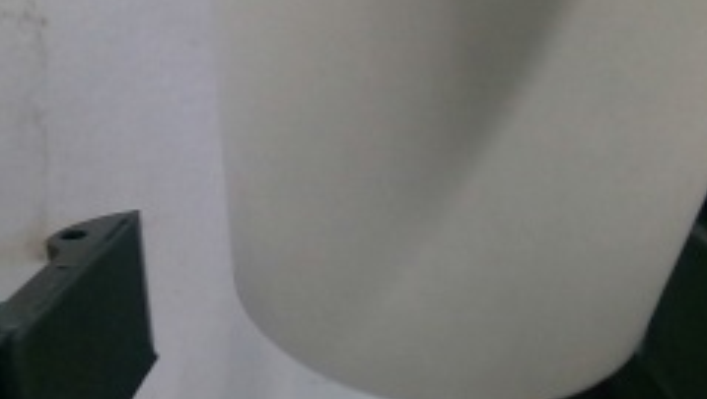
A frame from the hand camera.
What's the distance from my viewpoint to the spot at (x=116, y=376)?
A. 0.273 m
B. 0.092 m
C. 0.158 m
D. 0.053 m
B
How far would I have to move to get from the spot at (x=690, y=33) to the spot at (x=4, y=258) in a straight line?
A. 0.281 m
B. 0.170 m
B
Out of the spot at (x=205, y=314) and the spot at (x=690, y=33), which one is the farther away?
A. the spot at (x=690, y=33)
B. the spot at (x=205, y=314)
B
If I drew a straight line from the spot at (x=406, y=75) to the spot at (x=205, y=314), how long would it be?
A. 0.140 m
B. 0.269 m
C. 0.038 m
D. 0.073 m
A
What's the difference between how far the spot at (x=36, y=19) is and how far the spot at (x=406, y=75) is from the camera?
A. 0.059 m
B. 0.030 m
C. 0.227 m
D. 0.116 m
D
